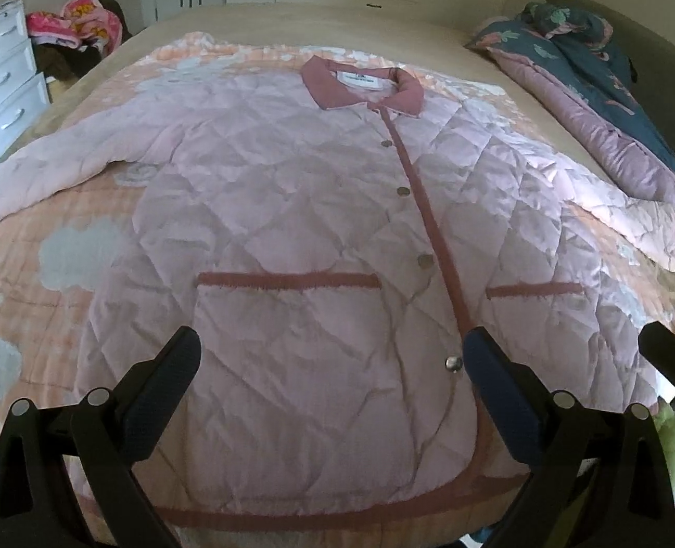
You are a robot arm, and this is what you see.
| the spot at pixel (475, 359) compared to the pink quilted jacket near (309, 246), nearer | The spot at pixel (475, 359) |
| greater camera distance (the spot at pixel (428, 367), the spot at pixel (235, 127)) | The spot at pixel (235, 127) |
| the spot at pixel (200, 325) camera distance | 218 mm |
| nearest to cam (the spot at pixel (363, 380)|the spot at pixel (278, 38)) | The spot at pixel (363, 380) |
| the spot at pixel (331, 363) observed depth | 215 mm |
